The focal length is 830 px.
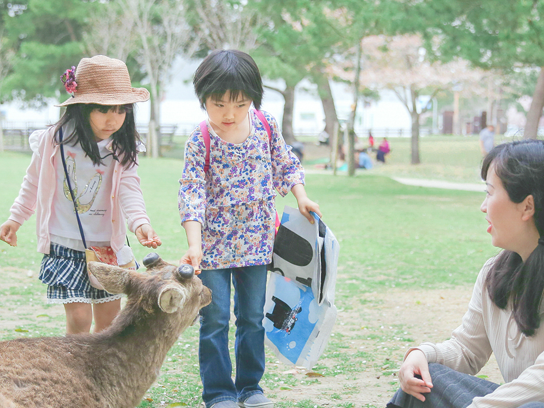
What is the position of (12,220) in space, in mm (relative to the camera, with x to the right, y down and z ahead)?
(-1358, 90, 4373)

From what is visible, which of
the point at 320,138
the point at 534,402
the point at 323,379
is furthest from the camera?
the point at 320,138

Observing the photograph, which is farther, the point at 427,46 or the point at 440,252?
the point at 427,46

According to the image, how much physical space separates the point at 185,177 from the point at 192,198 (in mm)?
149

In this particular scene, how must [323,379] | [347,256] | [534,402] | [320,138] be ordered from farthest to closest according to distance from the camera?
1. [320,138]
2. [347,256]
3. [323,379]
4. [534,402]

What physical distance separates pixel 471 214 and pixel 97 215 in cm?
1260

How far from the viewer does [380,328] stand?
21.6 feet

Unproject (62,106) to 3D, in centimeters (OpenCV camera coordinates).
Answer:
(-111, -51, 447)

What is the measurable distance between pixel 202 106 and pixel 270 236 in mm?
768

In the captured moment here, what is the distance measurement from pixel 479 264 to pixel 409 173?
22.0 m

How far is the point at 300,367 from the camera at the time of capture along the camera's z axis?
539cm

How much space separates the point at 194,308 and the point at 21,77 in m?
34.8

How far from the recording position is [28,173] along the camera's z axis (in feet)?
15.2

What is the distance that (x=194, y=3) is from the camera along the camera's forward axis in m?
34.4

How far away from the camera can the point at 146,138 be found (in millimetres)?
38470

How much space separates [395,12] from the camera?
16.8m

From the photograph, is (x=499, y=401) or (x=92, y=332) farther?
(x=92, y=332)

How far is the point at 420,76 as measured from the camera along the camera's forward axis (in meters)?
35.3

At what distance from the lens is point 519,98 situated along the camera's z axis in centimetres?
5652

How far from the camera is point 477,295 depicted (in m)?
3.29

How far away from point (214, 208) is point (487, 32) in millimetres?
13169

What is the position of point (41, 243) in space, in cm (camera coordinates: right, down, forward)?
(-120, 21, 434)

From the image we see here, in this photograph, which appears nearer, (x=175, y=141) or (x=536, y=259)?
(x=536, y=259)
